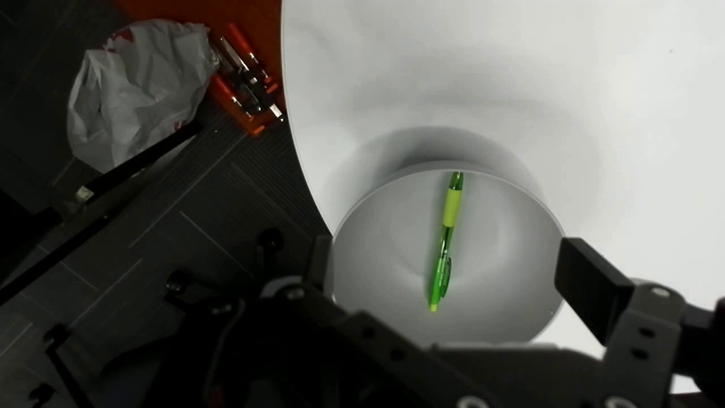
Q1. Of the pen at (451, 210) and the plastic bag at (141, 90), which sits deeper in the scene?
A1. the plastic bag

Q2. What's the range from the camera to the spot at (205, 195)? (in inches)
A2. 45.9 in

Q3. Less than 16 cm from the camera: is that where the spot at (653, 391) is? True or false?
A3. true

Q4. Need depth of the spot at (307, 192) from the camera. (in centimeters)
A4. 114.1 cm

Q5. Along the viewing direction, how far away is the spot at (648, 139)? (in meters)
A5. 0.306 m

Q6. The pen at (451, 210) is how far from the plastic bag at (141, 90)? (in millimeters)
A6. 738 mm

